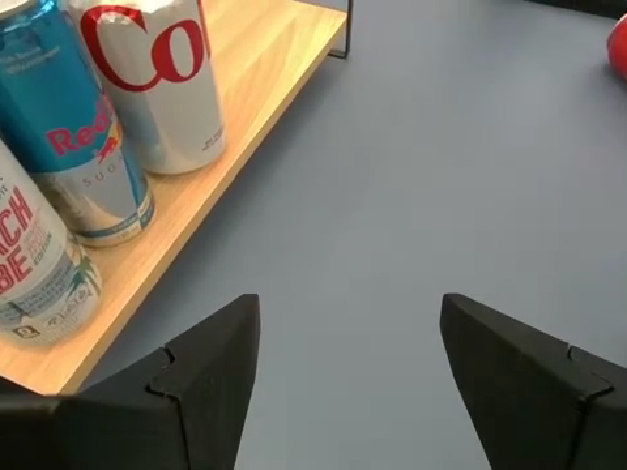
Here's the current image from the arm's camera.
Camera distance of point (523,260)?
A) 49 centimeters
B) 29 centimeters
Answer: B
Camera distance of point (525,131)?
A) 37 centimeters
B) 76 centimeters
C) 18 centimeters
D) 9 centimeters
Answer: A
Camera distance of point (357,210)?
A) 32 centimeters
B) 94 centimeters
C) 55 centimeters
D) 161 centimeters
Answer: A
Camera distance of point (400,360)?
A) 38 centimeters
B) 25 centimeters
Answer: B
Camera distance of point (561,407)?
A) 4 centimeters
B) 6 centimeters
Answer: B
Camera distance of point (528,273)?
A) 7 centimeters
B) 59 centimeters
C) 14 centimeters
D) 29 centimeters
Answer: D
